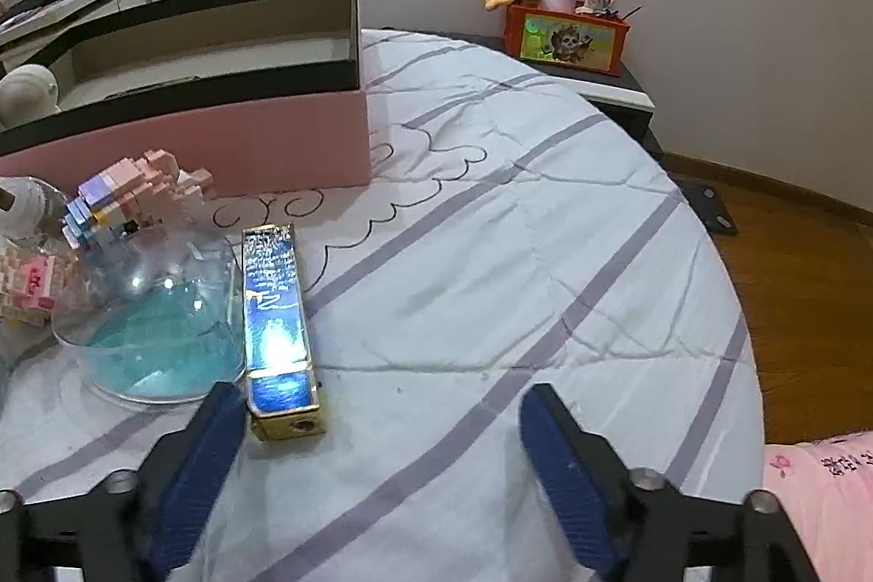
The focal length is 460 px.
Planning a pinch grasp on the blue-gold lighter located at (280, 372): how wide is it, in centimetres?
1.9 cm

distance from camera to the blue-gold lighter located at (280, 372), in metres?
0.124 m

